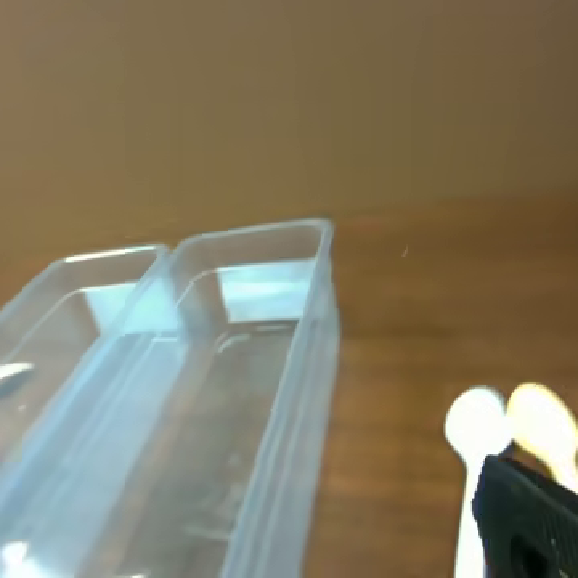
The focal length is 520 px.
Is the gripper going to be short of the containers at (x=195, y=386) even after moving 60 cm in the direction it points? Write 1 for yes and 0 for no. 0
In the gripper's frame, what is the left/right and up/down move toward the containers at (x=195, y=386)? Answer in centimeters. left: 2.5, down: 17.9
